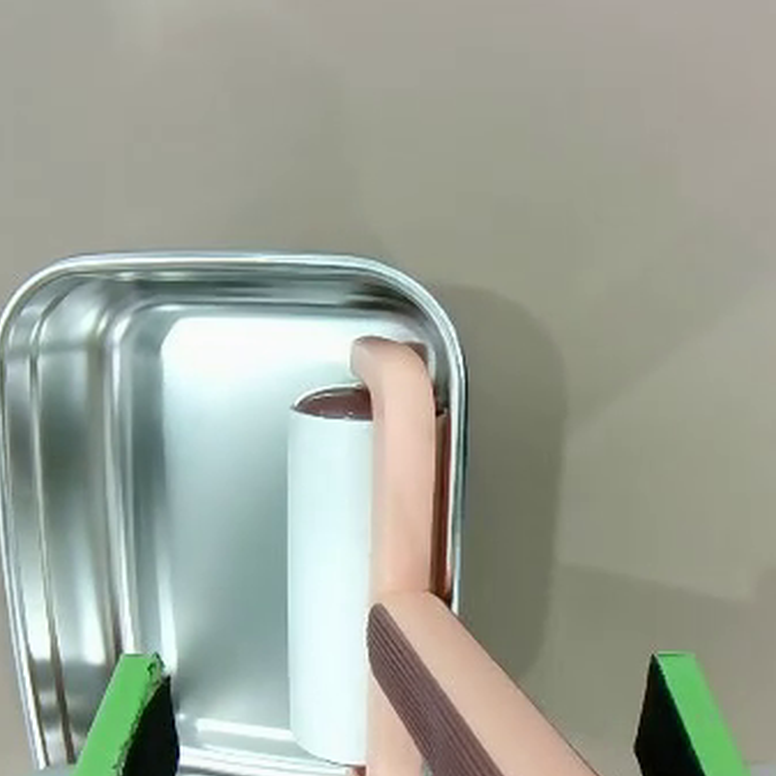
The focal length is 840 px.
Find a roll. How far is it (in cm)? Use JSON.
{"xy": [330, 443], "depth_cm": 19.9}
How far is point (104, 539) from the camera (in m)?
0.262
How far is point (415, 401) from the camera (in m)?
0.185
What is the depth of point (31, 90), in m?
0.244
